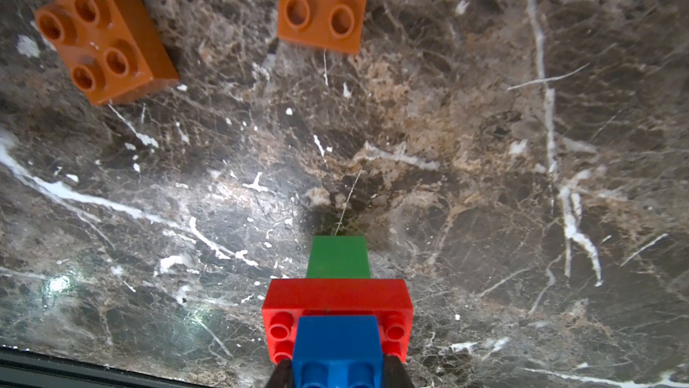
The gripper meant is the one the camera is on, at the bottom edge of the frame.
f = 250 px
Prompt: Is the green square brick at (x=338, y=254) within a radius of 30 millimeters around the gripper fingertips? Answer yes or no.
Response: no

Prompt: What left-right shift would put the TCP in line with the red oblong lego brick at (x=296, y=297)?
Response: 20 millimeters to the left

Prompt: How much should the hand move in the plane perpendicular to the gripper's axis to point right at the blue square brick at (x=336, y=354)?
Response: 2 millimeters to the left, 12 millimeters up

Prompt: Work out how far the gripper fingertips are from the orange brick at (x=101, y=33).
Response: around 151 millimeters

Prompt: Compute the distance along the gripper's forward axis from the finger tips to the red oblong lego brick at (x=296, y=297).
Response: around 22 millimeters

